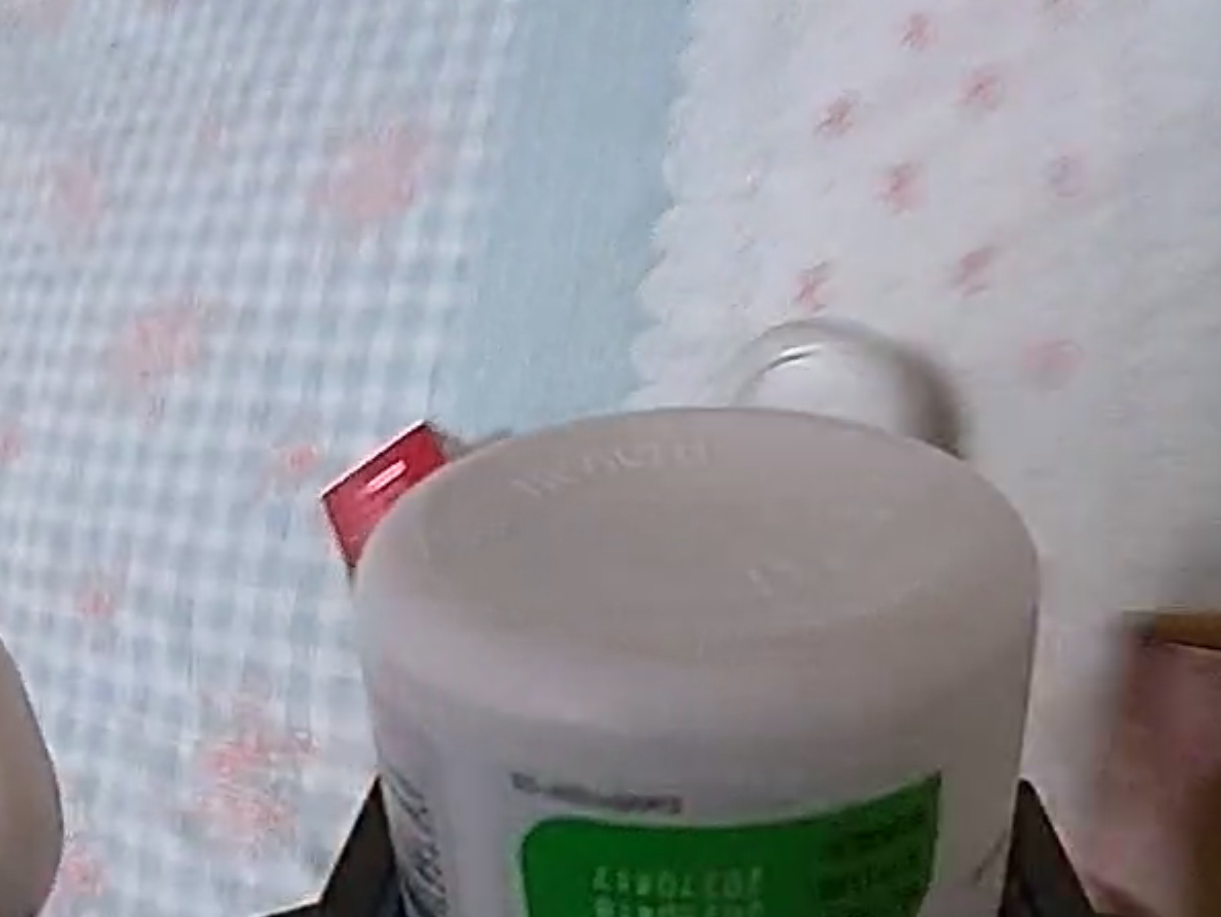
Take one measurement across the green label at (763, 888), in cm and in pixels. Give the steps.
True size: about 2.7 cm
Edges: (526, 913), (931, 871)
Size in pixels = sqrt((931 - 526)^2 + (913 - 871)^2) = 407 px
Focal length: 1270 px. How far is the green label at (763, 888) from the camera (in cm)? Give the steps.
Distance from the camera = focal length * true size / size in pixels = 1270 * 2.7 / 407 = 8.4 cm
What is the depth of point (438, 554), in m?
0.09
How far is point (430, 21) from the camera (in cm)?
42.1
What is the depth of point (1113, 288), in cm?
30.7
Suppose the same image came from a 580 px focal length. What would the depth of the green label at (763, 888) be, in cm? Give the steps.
Distance from the camera = focal length * true size / size in pixels = 580 * 2.7 / 407 = 3.8 cm
